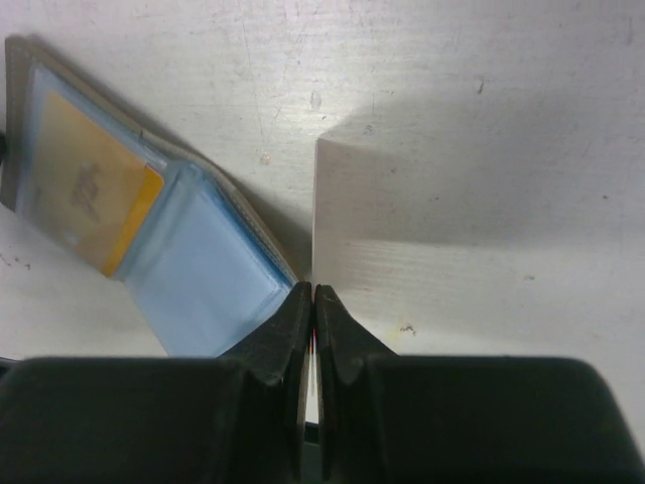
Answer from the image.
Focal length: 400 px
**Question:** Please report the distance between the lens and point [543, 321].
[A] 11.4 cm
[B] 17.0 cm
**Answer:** B

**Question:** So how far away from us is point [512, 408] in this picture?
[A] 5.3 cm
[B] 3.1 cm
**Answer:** B

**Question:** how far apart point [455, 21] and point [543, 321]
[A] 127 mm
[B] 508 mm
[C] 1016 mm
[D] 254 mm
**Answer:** A

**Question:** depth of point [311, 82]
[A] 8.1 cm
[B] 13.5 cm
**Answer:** B

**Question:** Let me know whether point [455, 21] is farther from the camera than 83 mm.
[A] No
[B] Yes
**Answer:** B

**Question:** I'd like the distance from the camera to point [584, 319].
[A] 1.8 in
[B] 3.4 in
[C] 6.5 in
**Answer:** C

